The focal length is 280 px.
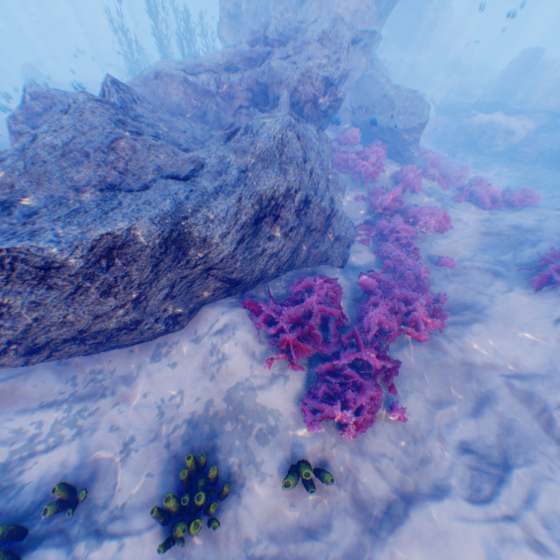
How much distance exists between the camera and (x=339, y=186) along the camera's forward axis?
7.88m

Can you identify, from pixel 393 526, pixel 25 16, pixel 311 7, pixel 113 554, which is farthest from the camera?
pixel 25 16

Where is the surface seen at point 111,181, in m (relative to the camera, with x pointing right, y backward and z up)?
(-2.77, -4.61, 1.62)

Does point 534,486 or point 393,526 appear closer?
point 393,526

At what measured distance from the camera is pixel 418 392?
5.42m

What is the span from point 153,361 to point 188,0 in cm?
9685

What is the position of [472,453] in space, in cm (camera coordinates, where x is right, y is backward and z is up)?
(340, -493, -306)

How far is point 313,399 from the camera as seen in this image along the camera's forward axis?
15.1 ft

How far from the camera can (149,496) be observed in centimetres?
401

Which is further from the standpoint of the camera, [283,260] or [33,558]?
[283,260]

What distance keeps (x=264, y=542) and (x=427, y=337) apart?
4568mm

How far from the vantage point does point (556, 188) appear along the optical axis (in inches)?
549

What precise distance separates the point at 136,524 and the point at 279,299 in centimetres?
414

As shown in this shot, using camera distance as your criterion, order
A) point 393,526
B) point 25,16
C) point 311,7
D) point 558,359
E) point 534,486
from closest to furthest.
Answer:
1. point 393,526
2. point 534,486
3. point 558,359
4. point 311,7
5. point 25,16

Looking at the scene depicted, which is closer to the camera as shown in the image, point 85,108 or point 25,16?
point 85,108

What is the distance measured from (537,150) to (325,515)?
2280cm

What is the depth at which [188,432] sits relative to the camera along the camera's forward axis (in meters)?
4.57

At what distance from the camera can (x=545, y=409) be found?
5375mm

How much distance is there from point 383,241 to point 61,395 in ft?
28.0

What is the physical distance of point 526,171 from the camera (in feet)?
53.3

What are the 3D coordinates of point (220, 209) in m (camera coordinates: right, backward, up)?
(-1.02, -4.83, 1.22)

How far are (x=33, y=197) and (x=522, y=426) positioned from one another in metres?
9.28

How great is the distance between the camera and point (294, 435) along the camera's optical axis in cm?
461
